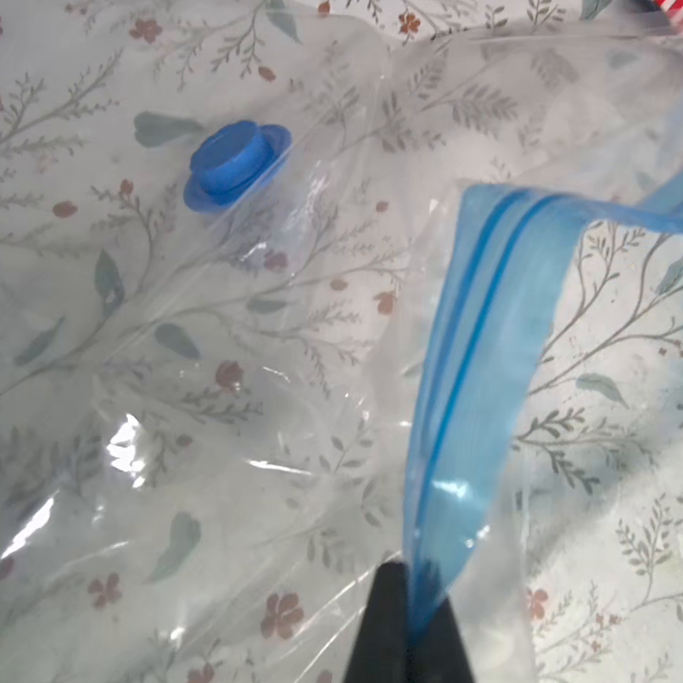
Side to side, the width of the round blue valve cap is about 0.028 m.
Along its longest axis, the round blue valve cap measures 0.056 m.
